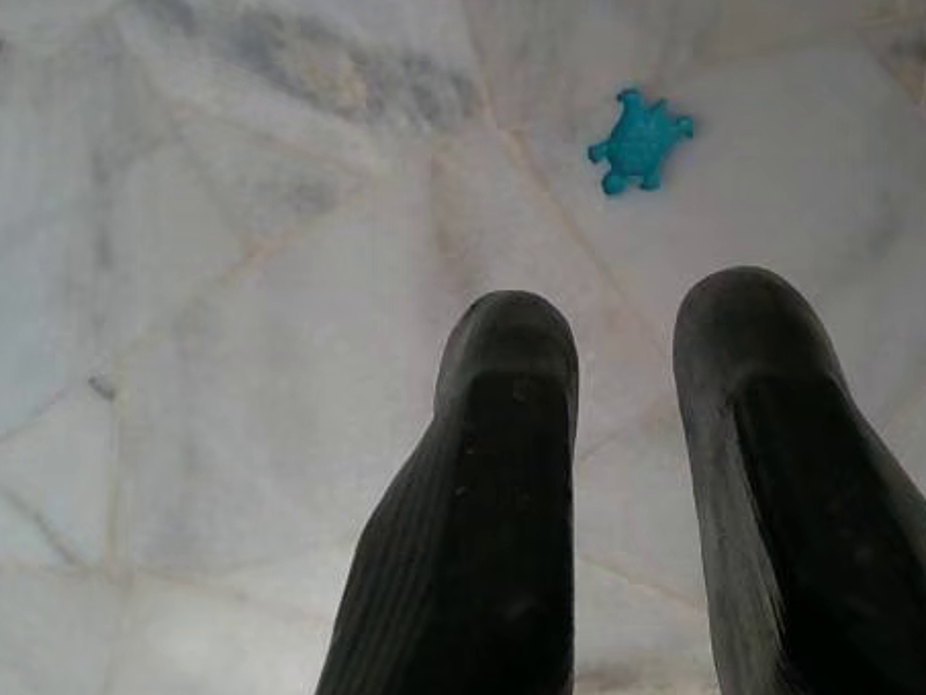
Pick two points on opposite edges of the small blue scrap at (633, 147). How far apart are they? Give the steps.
Actual span: about 8.9 cm
Edge pixels: (605, 193), (664, 100)
Apparent span = sqrt((664 - 605)^2 + (193 - 100)^2) = 110 px
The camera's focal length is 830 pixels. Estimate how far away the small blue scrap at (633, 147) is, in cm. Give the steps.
Depth = focal length * actual span / apparent span = 830 * 8.9 / 110 = 67.2 cm
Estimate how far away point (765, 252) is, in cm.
63.5
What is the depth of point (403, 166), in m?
0.70
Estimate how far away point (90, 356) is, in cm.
72.5
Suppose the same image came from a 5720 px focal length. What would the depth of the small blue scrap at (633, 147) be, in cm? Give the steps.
Depth = focal length * actual span / apparent span = 5720 * 8.9 / 110 = 462.8 cm
